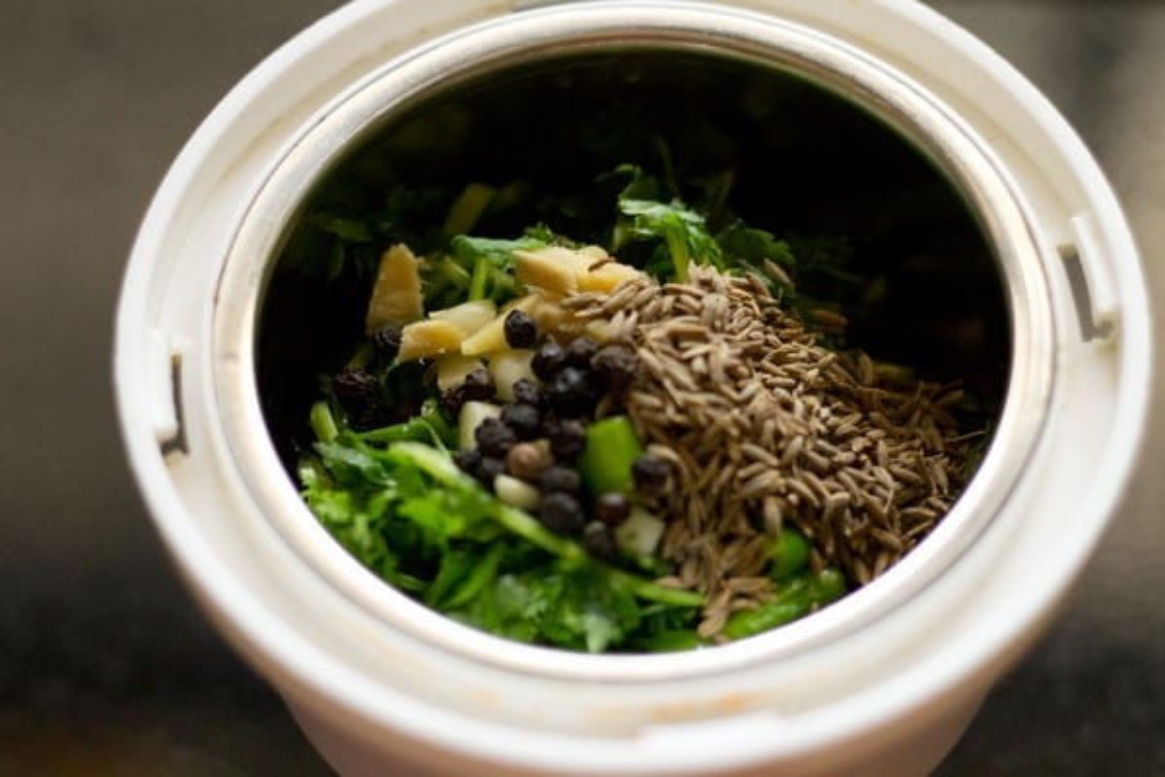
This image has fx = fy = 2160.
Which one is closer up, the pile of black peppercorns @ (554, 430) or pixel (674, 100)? the pile of black peppercorns @ (554, 430)
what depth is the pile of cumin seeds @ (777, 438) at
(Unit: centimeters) 26.6 centimeters
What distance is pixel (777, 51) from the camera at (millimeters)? 286 millimeters
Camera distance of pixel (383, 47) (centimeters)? 29.3 centimeters
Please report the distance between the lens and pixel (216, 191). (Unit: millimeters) 280 millimeters
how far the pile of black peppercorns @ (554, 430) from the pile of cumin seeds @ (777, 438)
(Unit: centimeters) 2.8 centimeters
